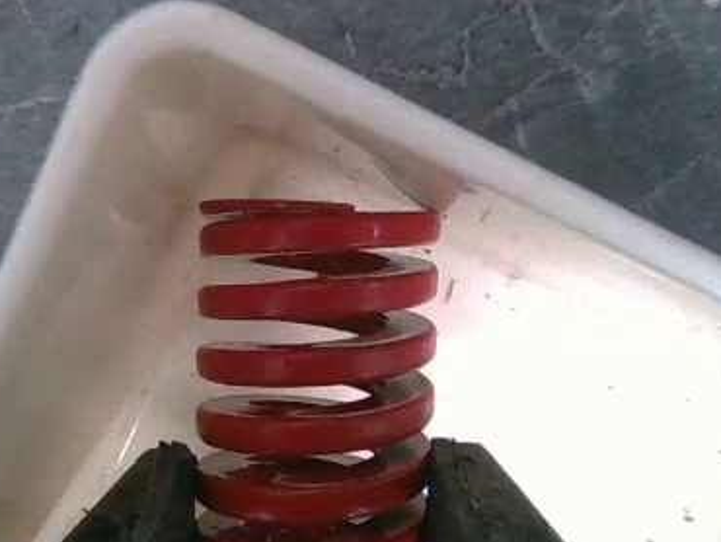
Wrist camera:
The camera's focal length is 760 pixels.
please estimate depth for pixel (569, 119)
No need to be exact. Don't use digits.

Thirteen centimetres

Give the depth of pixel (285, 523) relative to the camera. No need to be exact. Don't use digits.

Eight centimetres

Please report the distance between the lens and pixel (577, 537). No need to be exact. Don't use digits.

Fourteen centimetres

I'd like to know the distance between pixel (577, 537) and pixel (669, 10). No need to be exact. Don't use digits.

Nine centimetres

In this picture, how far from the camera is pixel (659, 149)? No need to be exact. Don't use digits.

Thirteen centimetres

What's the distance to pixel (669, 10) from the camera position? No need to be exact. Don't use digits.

Thirteen centimetres

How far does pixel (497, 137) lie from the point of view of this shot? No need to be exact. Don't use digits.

Thirteen centimetres

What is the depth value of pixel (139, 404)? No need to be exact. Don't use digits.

Thirteen centimetres

